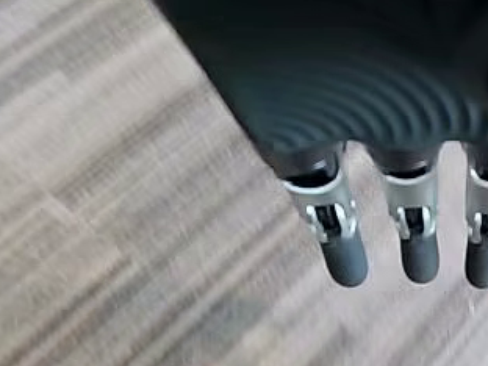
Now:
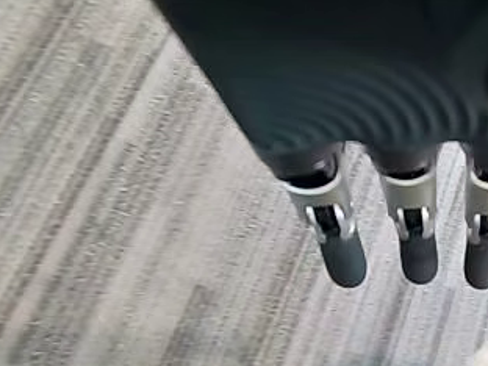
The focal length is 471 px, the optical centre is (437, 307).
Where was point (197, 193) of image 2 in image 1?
hidden
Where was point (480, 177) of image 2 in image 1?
on the gripper
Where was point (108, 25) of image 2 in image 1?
hidden
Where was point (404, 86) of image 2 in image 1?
on the gripper
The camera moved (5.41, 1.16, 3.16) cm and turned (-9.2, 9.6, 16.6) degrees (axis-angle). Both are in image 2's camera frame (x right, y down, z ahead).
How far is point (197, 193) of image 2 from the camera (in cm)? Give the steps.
Same point in image 1: hidden, so can't triangulate
Depth by eye ≈ 56.4 cm
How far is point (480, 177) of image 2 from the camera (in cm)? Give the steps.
Same point in image 1: it moves with the camera, so can't triangulate
Depth by eye ≈ 12.3 cm
